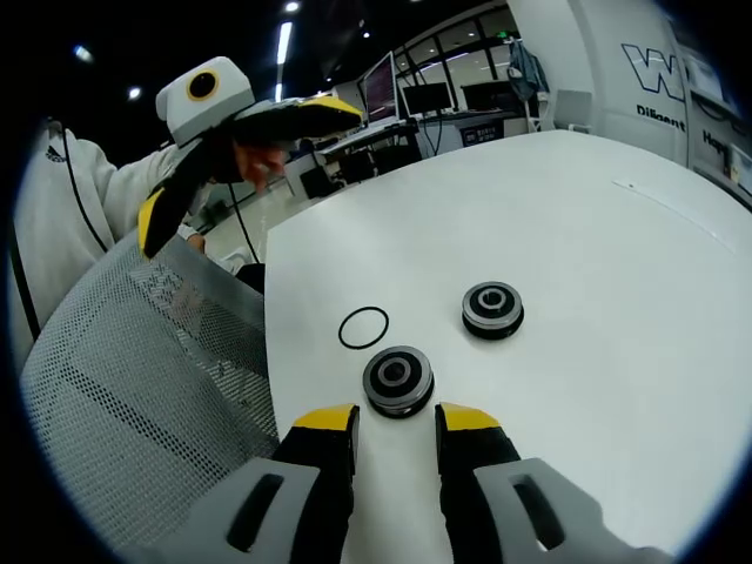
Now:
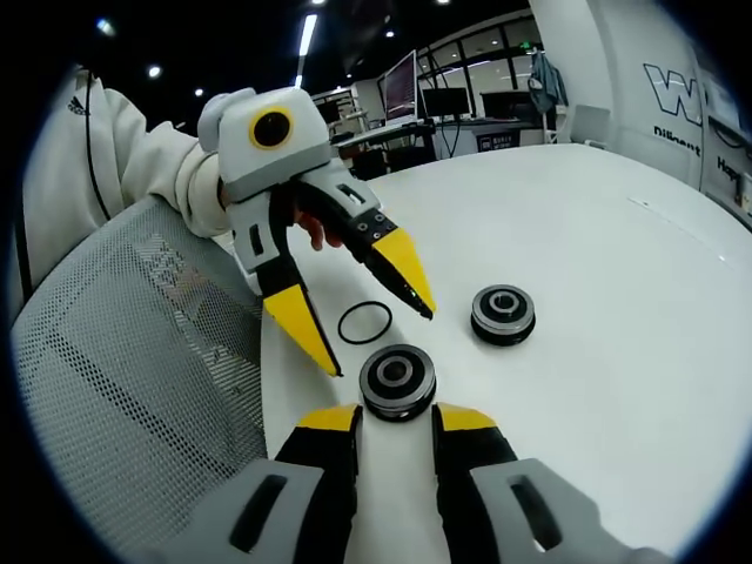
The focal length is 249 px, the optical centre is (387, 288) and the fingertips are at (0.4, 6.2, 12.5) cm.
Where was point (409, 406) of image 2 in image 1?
[410, 403]
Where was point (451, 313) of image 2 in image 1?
[443, 312]
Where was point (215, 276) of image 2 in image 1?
[215, 293]
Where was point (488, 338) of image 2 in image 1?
[479, 334]
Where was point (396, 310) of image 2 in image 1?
[392, 314]
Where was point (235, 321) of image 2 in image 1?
[238, 335]
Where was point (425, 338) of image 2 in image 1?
[419, 337]
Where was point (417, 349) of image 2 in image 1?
[414, 350]
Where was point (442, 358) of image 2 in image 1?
[436, 355]
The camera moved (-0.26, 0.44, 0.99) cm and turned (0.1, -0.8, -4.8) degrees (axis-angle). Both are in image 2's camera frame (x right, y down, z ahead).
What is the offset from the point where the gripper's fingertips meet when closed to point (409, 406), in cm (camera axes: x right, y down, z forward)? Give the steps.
Match in image 1: (410, 403)
Lens distortion: small
Without the rotation = (410, 403) rotated by (-0.1, 0.8, 4.8) degrees = (404, 405)
Parallax in x = 404 - 409 = -5 px, too small to triangulate
Depth by eye ~ 11.3 cm
Right of the camera ~ 1.1 cm
Down from the camera ~ 5.8 cm
Offset = (right, down, depth) - fingertips = (1.1, 5.8, 11.3) - (0.4, 6.2, 12.5) = (0.7, -0.4, -1.2) cm
Between the fingers? yes
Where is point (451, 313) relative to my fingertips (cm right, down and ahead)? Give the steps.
Match in image 1: (443, 312)
Lens distortion: small
Without the rotation = (443, 312) rotated by (-0.1, 0.8, 4.8) degrees = (444, 317)
Parallax in x = 444 - 451 = -7 px, too small to triangulate
Depth by eye ~ 17.5 cm
Right of the camera ~ 4.7 cm
Down from the camera ~ 1.8 cm
Offset = (right, down, depth) - fingertips = (4.7, 1.8, 17.5) - (0.4, 6.2, 12.5) = (4.3, -4.4, 5.0) cm
Between the fingers? no
